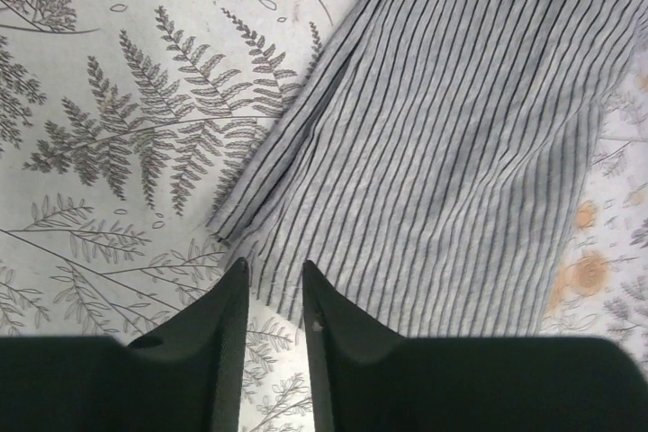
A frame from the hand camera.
Question: The gripper needs to line up with the striped cloth at [409, 184]; what side-to-side move does that take? I need it in metres. A rough figure will do. Positive means right.
Answer: 0.07

Question: Teleop check — nudging the hand 0.03 metres forward, would it still be short of the striped cloth at [409, 184]? Yes or no?
Answer: Yes.

